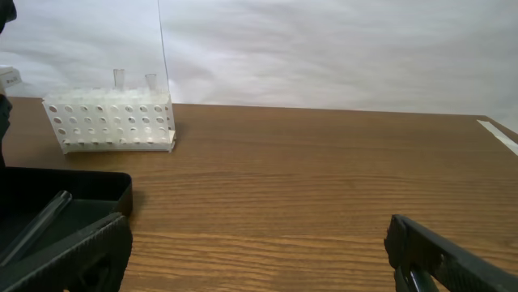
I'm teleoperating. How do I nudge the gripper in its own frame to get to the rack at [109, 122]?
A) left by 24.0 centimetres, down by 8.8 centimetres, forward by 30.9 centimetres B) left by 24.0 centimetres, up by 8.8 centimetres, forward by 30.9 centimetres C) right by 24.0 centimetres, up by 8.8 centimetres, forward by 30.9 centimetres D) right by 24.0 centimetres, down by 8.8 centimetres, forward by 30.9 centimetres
A)

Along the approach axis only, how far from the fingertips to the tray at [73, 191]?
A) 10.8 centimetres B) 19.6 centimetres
B)

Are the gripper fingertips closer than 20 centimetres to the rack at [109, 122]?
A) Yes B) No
B)

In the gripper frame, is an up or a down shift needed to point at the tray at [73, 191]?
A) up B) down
B)

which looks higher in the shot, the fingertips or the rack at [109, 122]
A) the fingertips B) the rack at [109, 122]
B)

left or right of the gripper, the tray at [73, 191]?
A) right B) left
B)

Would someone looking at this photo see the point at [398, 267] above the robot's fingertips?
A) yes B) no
B)

